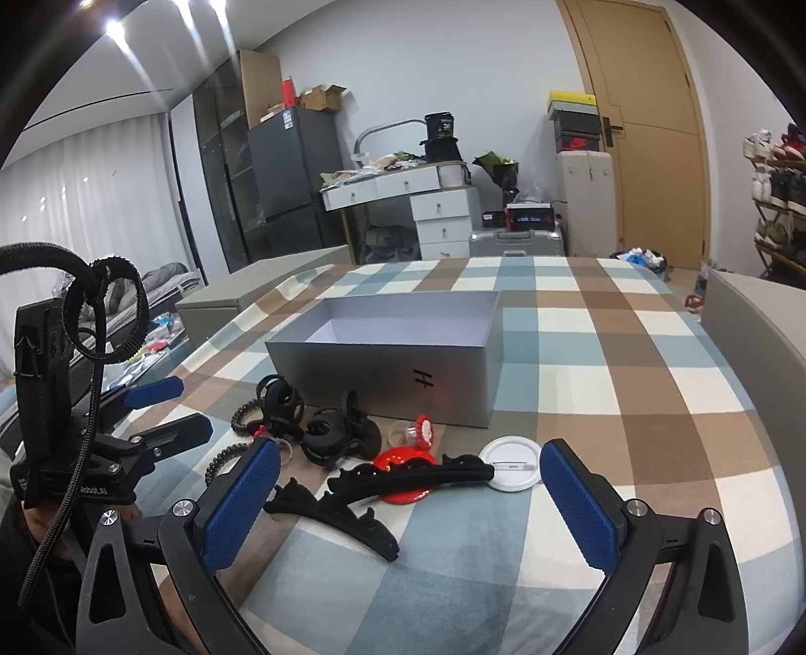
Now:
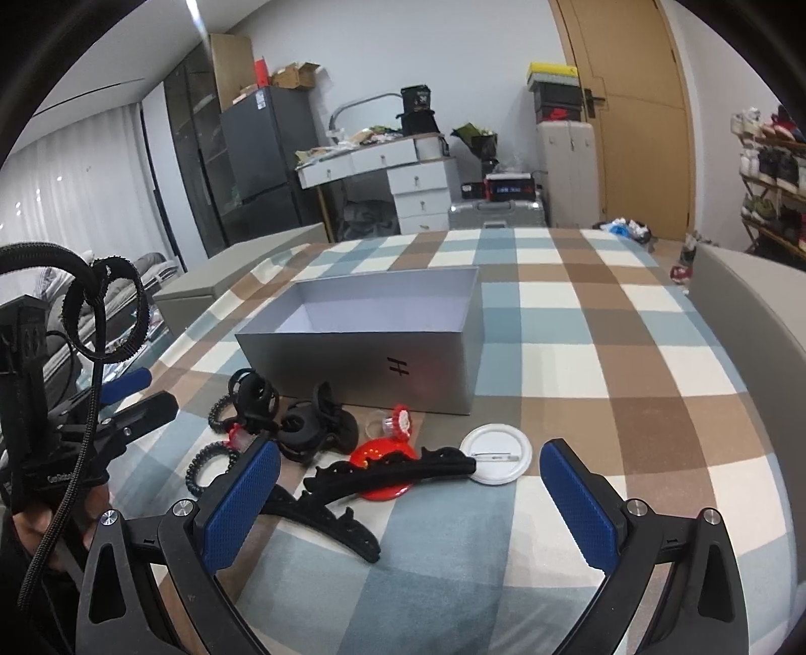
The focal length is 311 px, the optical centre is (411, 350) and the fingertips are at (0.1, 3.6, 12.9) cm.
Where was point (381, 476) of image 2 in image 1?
[402, 479]
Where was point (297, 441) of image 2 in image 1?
[323, 445]
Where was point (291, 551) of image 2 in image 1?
[309, 549]
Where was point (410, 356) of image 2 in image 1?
[435, 369]
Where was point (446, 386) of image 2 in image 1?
[467, 399]
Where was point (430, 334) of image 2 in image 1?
[455, 348]
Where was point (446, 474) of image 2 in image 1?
[465, 479]
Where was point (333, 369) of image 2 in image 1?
[360, 379]
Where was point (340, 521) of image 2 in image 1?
[361, 520]
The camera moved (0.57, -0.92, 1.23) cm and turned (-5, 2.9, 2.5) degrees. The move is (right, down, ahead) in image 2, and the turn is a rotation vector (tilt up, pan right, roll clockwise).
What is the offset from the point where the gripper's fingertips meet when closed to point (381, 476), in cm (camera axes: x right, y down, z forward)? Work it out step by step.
In image 1: (402, 479)
Lens distortion: small
Corrected for the turn = (402, 479) rotated by (5, -2.9, -2.5) degrees = (392, 449)
Shift in y = 449 − 476 = -27 px
Pixels from centre = 449 − 350 = 99 px
Depth = (focal length × move down − pixels from centre × move ahead) / shift = (311 × (-0.92) − 99 × 1.23) / (-27) = (-286.12 − 121.77) / (-27) = -407.89 / (-27) = 15.1 cm
Right of the camera ≈ -1.6 cm
Down from the camera ≈ 6.5 cm
Offset = (right, down, depth) − fingertips = (-1.6, 6.5, 15.1) − (0.1, 3.6, 12.9) = (-1.7, 2.9, 2.2) cm
Between the fingers? no
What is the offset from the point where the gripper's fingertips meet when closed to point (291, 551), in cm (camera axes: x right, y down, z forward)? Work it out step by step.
In image 1: (309, 549)
Lens distortion: too large to triangulate
Depth ≈ 13.4 cm
Right of the camera ≈ -6.5 cm
Down from the camera ≈ 11.0 cm
Offset = (right, down, depth) − fingertips = (-6.5, 11.0, 13.4) − (0.1, 3.6, 12.9) = (-6.6, 7.4, 0.5) cm
Between the fingers? no
